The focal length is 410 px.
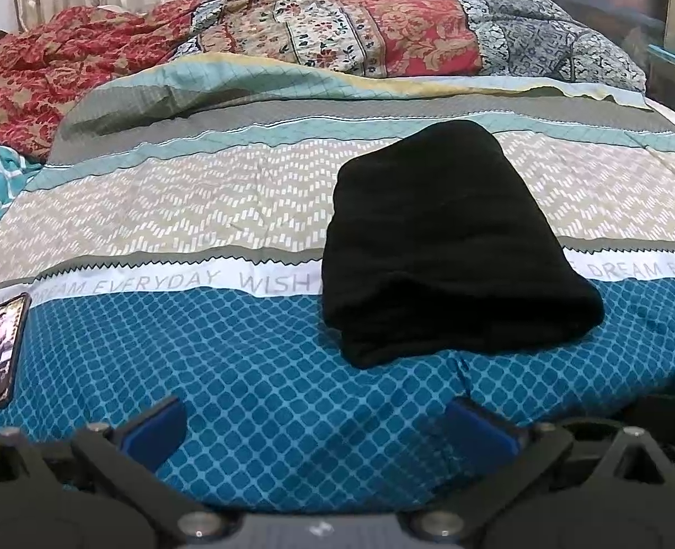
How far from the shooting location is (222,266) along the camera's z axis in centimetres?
36.4

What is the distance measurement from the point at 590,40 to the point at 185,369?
1130 millimetres

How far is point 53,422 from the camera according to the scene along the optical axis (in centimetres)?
24.2

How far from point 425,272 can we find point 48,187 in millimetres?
692

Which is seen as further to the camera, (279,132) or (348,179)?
(279,132)

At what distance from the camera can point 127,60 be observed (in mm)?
843

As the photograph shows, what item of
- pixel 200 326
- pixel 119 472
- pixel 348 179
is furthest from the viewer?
pixel 348 179

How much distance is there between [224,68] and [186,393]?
69.0 cm

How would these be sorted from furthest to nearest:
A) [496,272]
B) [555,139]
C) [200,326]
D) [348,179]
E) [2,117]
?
[2,117] → [555,139] → [348,179] → [200,326] → [496,272]

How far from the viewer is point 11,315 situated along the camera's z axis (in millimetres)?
350

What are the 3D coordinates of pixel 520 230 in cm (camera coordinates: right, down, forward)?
(13.4, -3.4, 28.0)

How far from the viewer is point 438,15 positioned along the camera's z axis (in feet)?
2.458

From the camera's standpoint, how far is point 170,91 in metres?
0.730

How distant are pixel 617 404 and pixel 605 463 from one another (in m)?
0.233

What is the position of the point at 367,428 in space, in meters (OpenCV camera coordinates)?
(0.019, 0.095, 0.240)

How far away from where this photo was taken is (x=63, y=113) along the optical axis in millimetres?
715

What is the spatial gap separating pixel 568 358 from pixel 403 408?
0.419 feet

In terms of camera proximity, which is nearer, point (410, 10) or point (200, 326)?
point (200, 326)

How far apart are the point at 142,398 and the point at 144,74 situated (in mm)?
794

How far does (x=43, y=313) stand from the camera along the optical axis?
34.6cm

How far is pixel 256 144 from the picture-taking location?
59.0 cm

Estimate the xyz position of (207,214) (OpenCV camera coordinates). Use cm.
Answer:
(-14.2, -6.7, 43.3)

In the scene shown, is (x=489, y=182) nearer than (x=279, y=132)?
Yes
